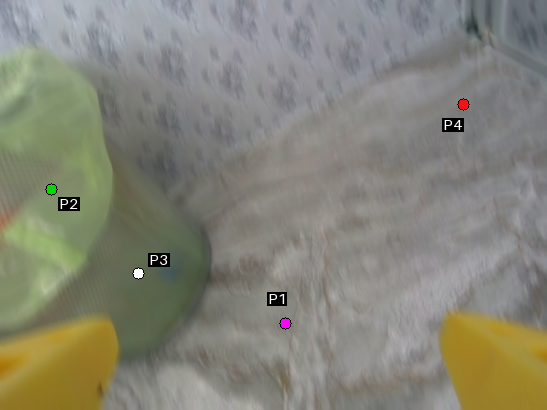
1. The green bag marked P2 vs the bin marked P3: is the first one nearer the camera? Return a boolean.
true
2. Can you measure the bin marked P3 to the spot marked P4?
Best guess: 16.6 inches.
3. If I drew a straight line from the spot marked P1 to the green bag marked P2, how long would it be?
Close to 9.7 inches.
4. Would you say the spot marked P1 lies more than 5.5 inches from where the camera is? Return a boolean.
true
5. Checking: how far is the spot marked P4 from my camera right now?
Maybe 16.0 inches.
